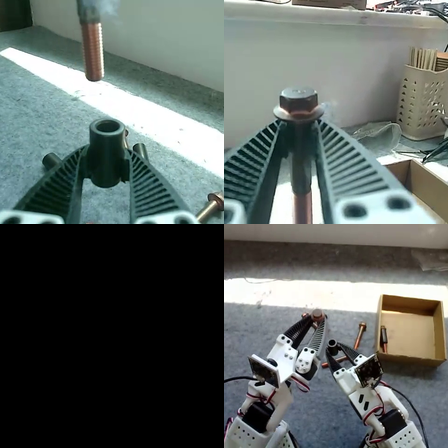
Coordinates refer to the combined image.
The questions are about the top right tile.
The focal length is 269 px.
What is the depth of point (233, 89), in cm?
48.4
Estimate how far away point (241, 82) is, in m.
0.486
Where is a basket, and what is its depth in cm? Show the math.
Pixel: (430, 93)
Endpoints: (420, 140), (435, 71)
Span in the image = √((435 − 420)² + (140 − 71)²) = 71 px
Physical span ≈ 15.5 cm
Distance = focal length × physical span ÷ span in the image = 269 × 15.5 ÷ 71 = 58.7 cm
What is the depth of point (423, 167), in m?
0.397
